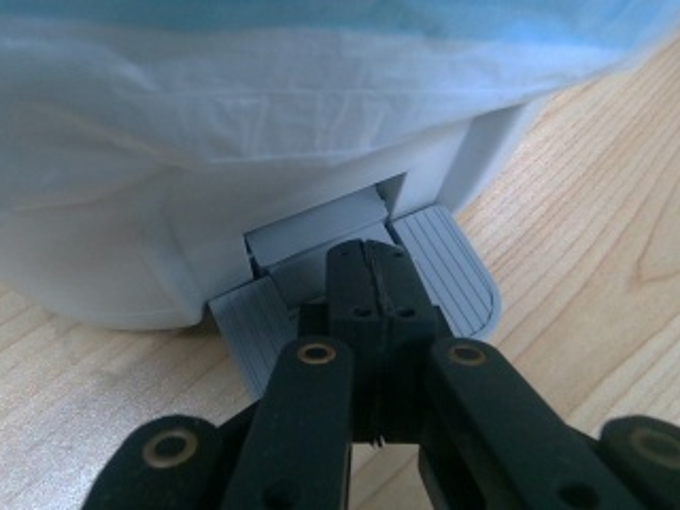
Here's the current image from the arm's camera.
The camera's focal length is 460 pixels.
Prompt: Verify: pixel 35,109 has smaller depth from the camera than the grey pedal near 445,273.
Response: Yes.

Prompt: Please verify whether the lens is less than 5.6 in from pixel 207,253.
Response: Yes.

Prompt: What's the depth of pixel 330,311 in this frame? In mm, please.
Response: 78 mm.

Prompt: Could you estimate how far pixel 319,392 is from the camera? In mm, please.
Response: 62 mm.

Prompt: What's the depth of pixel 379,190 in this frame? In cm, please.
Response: 10.5 cm.

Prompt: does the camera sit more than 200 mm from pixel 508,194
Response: No.

